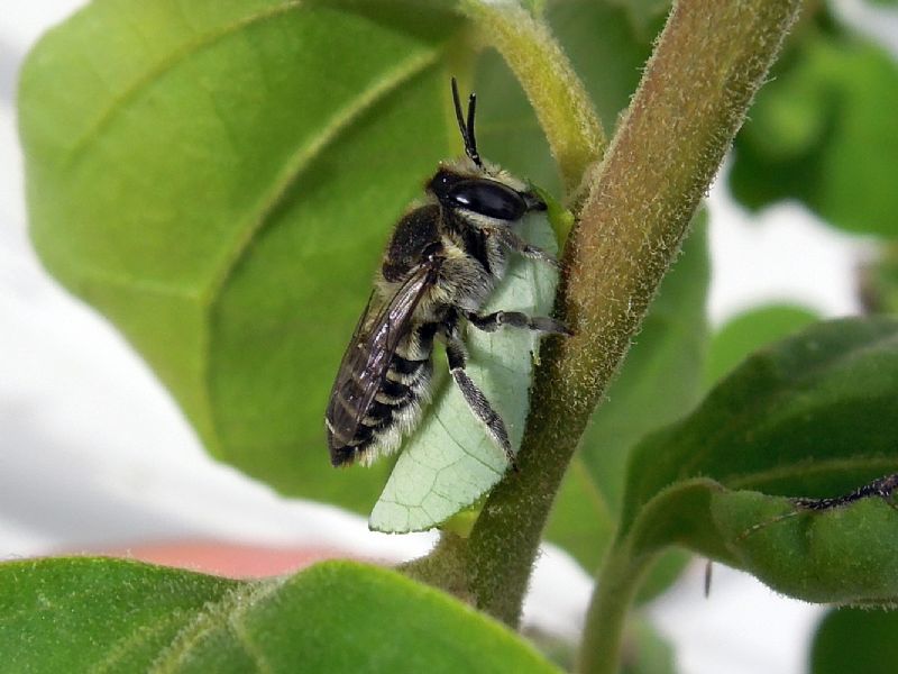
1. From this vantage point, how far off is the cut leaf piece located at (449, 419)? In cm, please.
Somewhere near 4.7 cm.
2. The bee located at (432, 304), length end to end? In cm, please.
That's around 1.2 cm.
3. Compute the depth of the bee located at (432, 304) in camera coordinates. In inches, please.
The depth is 2.0 in.
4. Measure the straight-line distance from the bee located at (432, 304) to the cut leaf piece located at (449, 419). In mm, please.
It's about 4 mm.
